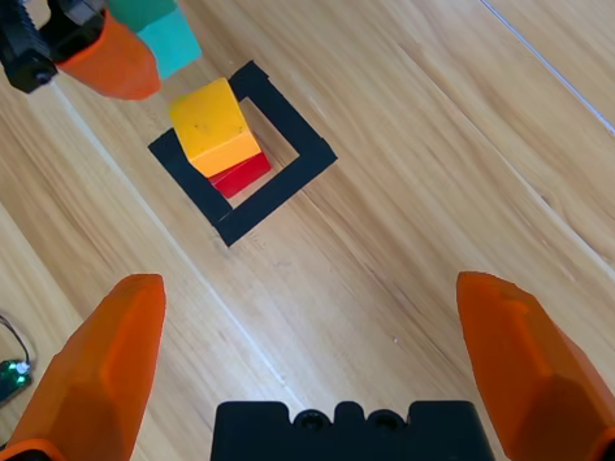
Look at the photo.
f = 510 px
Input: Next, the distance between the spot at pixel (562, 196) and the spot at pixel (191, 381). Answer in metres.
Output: Somewhere around 0.287 metres.
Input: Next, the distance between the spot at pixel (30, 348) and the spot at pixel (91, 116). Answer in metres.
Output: Somewhere around 0.185 metres.
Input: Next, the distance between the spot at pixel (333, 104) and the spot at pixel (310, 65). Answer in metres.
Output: Somewhere around 0.036 metres.
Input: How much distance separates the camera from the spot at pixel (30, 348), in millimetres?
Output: 370 millimetres from the camera.
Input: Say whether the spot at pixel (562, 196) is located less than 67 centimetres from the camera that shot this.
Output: Yes.
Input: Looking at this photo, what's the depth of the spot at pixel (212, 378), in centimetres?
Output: Somewhere near 35.4 centimetres.
